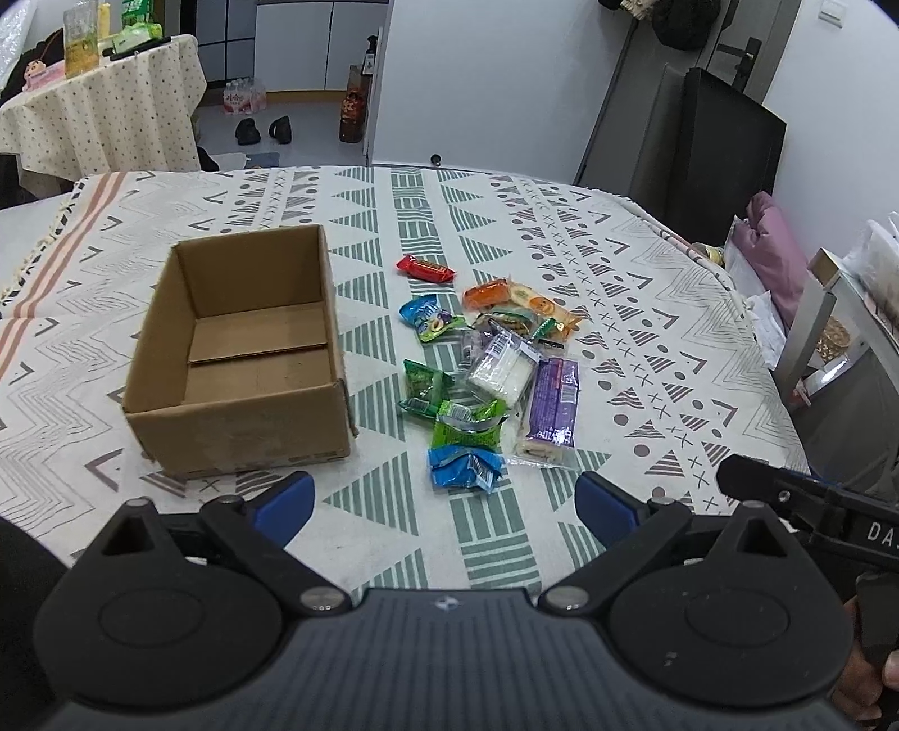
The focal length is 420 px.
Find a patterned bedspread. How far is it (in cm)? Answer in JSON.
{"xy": [679, 389], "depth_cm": 43.1}
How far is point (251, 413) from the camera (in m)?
0.233
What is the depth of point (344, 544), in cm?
27.9
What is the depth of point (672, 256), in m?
0.585
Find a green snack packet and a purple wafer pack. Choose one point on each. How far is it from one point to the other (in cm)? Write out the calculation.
Green snack packet: pixel (428, 387), depth ≈ 35.0 cm
Purple wafer pack: pixel (554, 402), depth ≈ 36.5 cm
Gap in the image plane ≈ 11.2 cm
Depth gap = 36.5 − 35.0 = 1.5 cm
Distance = √(gap in the image plane² + depth gap²) = √(11.2² + 1.5²) = 11.3 cm
